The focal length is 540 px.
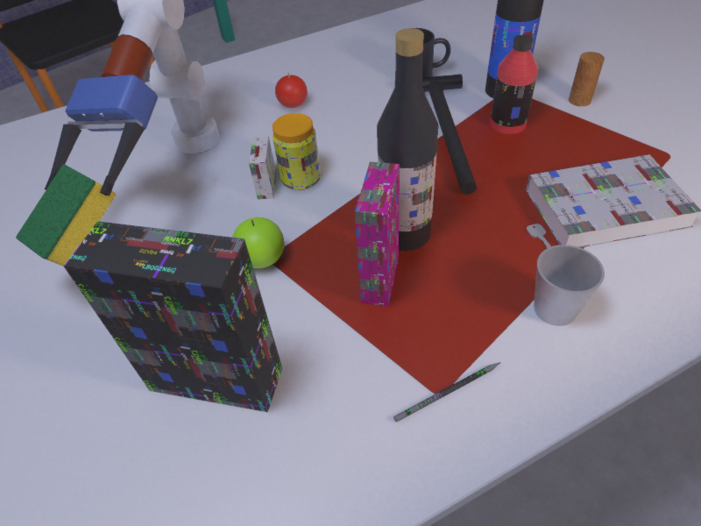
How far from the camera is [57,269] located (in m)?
0.797

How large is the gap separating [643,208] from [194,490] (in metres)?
0.690

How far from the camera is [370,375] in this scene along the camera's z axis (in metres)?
0.648

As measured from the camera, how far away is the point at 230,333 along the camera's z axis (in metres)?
0.506

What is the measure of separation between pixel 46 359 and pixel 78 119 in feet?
1.048

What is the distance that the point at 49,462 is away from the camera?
59.9 cm

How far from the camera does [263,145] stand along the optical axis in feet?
2.778

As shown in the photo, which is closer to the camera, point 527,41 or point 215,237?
point 215,237

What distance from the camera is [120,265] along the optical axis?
477 millimetres

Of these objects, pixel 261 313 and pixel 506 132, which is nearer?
pixel 261 313

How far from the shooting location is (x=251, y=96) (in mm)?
1086

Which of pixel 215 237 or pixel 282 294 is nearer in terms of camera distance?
pixel 215 237

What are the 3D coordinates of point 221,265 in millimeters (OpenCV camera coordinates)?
(-113, 2, 470)

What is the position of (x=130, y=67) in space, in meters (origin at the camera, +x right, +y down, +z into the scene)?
(-0.291, -0.260, 0.714)

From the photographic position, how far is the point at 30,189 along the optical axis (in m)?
0.927

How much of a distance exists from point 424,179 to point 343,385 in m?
0.276

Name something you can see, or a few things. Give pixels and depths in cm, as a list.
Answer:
- hammer (449, 128): 92.8 cm
- bottle (514, 88): 88.4 cm
- cylinder (586, 78): 95.4 cm

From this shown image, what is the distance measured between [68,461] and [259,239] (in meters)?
0.341
